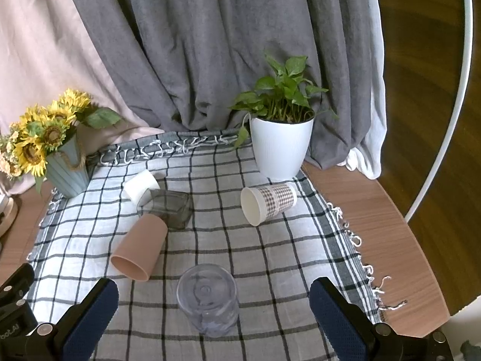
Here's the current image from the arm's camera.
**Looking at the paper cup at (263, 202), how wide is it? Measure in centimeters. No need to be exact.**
6 cm

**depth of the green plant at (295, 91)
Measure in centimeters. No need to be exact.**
36 cm

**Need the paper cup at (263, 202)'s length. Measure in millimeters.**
107 mm

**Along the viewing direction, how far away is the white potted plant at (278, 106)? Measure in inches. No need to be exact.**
18 in

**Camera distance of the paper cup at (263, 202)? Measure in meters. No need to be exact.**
0.40 m

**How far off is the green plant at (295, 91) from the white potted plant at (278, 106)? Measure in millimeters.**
95 mm

